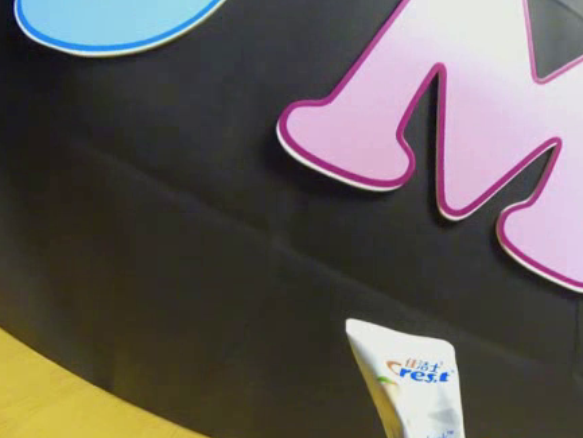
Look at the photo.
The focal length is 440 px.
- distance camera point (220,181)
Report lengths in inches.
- About 14 inches from the camera.
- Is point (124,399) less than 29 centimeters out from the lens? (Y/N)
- N
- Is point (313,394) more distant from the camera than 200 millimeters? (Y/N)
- Y
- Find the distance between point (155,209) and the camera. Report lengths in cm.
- Point (155,209) sits about 36 centimeters away.
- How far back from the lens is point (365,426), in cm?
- It's about 36 centimeters away.
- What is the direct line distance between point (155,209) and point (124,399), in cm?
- It's about 23 centimeters.
